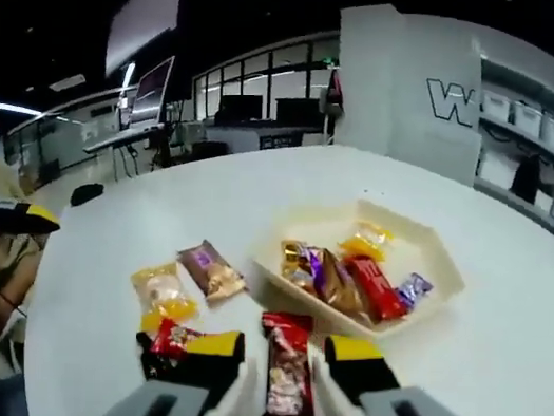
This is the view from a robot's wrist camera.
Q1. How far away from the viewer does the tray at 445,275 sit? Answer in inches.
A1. 6.5 inches

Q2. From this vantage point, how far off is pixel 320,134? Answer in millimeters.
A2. 2511 millimeters

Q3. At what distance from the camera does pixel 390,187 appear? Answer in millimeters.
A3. 494 millimeters

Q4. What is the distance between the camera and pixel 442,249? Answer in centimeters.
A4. 19.2 centimeters

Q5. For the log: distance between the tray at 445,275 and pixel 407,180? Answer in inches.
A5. 20.1 inches

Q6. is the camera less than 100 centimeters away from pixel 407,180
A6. yes

